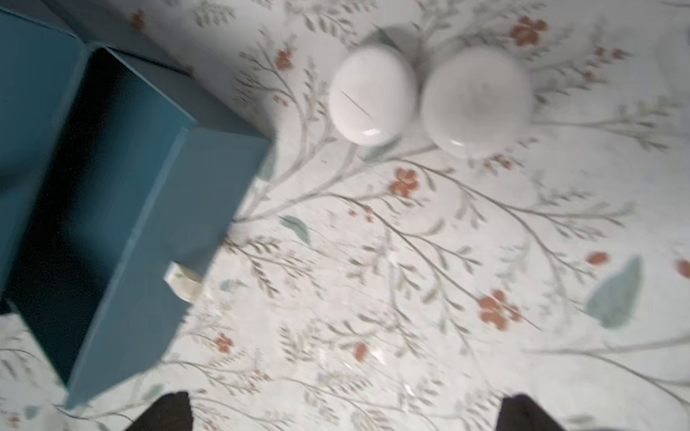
Operator: Under 21 in from the camera, the point at 351,276? Write 1 for yes and 0 for no.
Robot: 1
Operator: Tell me the distance from the viewpoint to the point at 33,368.
Robot: roughly 14.7 in
Operator: What's the z-distance of the point at 326,188 from the camera?
Robot: roughly 9.0 in
Operator: Could you estimate how far the point at 687,125 is from the camera?
Robot: roughly 6.1 in
Operator: distance from camera to the point at 214,426?
Robot: roughly 10.9 in
Operator: Estimate how far from the lens the point at 77,343 is.
Robot: roughly 10.5 in
Operator: What depth does the camera see the point at 551,129 at?
Robot: roughly 6.9 in
